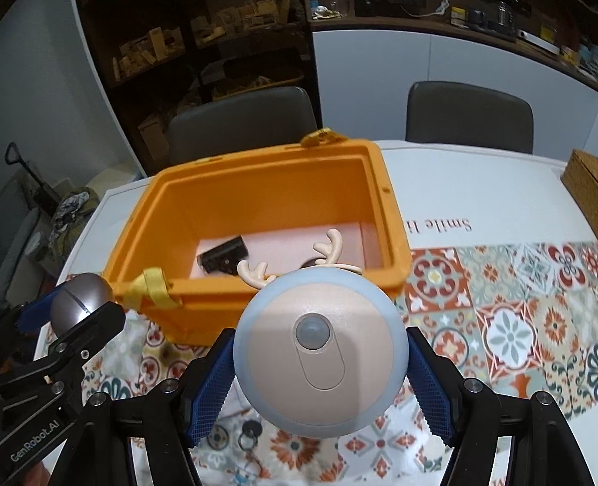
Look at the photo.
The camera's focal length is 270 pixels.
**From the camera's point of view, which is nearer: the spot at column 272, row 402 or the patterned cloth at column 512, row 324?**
The spot at column 272, row 402.

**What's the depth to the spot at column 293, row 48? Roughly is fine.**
Roughly 1055 millimetres.

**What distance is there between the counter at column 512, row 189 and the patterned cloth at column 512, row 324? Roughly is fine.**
Roughly 309 millimetres.

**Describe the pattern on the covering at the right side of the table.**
Patchwork of floral and geometric tiles

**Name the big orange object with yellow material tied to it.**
An open plastic bin

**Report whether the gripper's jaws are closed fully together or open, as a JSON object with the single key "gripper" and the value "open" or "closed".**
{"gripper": "open"}

